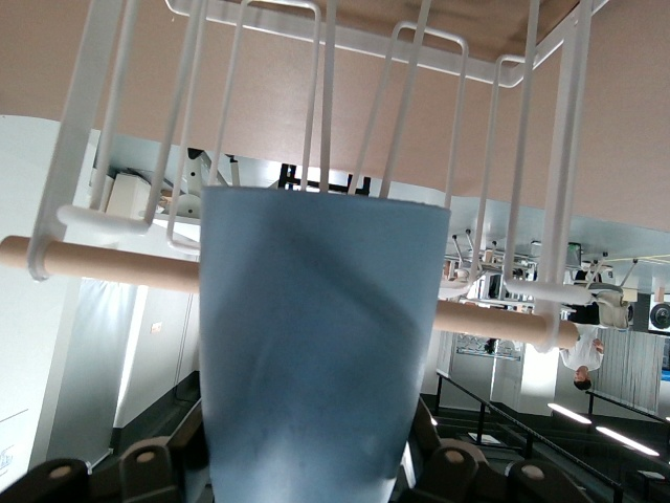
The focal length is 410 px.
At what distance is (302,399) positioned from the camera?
0.357 ft

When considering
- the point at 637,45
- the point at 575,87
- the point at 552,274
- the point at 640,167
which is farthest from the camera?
the point at 640,167

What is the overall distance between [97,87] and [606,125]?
0.357 metres

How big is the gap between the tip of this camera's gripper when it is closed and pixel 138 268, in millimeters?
91

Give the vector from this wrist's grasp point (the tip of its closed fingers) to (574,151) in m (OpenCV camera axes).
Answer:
(0.110, -0.106, 0.005)

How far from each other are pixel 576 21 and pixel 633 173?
28.3cm

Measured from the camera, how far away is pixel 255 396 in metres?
0.111

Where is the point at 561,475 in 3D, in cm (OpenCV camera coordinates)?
(5.6, 5.5, 10.0)

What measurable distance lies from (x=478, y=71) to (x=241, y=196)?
0.224m

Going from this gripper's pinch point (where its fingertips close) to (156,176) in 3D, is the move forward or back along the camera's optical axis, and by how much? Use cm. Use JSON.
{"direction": "forward", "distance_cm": 3.2}

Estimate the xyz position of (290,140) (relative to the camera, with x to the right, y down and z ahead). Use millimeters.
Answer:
(-55, -133, 469)

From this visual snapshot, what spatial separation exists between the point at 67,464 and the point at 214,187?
0.269 ft

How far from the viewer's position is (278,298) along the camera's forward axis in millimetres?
104

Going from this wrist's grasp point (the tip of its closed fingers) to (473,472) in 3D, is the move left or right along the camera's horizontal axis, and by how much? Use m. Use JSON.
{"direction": "right", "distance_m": 0.045}

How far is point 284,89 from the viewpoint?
0.345 meters

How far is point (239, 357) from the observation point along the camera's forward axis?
11.1 centimetres

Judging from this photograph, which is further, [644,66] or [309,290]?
[644,66]

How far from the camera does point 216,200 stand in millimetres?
105

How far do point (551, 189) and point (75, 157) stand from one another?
0.657 feet

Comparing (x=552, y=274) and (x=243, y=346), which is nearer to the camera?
(x=243, y=346)

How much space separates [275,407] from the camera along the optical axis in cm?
11.0

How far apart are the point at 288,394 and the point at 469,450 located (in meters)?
0.053

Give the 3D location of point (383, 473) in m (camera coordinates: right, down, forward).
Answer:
(0.013, 0.064, 0.119)

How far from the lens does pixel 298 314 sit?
0.345 feet

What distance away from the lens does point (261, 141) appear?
488 millimetres

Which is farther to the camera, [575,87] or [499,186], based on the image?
[499,186]

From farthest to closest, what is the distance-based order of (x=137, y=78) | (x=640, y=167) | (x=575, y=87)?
(x=640, y=167) → (x=137, y=78) → (x=575, y=87)
